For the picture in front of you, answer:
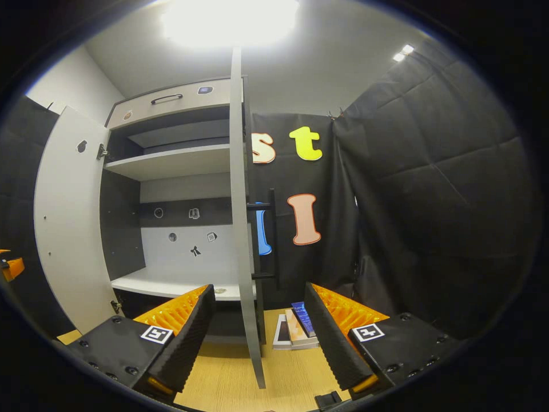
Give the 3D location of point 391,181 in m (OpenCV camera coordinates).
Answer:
(0.515, -0.125, 0.683)

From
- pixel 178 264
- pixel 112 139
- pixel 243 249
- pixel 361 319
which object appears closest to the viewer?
pixel 361 319

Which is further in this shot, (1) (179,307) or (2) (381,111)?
(2) (381,111)

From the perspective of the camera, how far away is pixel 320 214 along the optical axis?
102.6 centimetres

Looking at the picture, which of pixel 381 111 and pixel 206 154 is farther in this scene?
pixel 381 111

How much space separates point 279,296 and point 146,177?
0.938m

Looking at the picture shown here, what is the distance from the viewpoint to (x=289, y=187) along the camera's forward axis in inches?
40.11

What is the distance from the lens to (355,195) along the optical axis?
99.8 cm

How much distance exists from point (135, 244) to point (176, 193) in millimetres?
294

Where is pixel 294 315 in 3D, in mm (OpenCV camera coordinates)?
(95, 508, 633)

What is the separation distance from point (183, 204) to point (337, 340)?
702 mm

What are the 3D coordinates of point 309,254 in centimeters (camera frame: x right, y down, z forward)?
(19.6, 30.6, 97.8)

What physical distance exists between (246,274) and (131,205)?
651mm

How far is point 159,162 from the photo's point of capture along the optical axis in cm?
43.6

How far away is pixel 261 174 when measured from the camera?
100.0 cm

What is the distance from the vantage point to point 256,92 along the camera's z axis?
3.589ft

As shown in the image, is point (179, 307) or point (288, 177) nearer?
point (179, 307)

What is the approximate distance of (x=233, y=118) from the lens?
0.602ft

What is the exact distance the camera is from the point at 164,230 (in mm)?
625

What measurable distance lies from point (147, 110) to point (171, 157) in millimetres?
198

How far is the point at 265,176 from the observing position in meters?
1.003

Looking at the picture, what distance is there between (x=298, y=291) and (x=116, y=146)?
3.797 feet

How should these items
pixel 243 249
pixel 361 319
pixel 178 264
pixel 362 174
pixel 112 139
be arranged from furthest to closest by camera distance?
pixel 362 174 > pixel 178 264 > pixel 112 139 > pixel 243 249 > pixel 361 319
